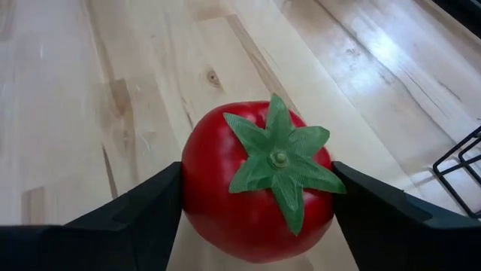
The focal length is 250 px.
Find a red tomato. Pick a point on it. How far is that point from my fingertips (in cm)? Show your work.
Where the fingertips would meet: pixel (263, 175), depth ~ 10.9 cm
Red tomato: pixel (237, 220), depth ~ 8.2 cm
Forward = object depth - fingertip depth = 8.2 - 10.9 = -2.7 cm
Right of the fingertips ~ -1.1 cm
Down from the fingertips ~ 1.1 cm
Total distance = sqrt(forward**2 + right**2 + down**2) = sqrt((-2.7)**2 + (-1.1)**2 + 1.1**2) = 3.1 cm
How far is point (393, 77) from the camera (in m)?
0.206
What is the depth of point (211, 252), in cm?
12.7
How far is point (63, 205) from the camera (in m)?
0.130
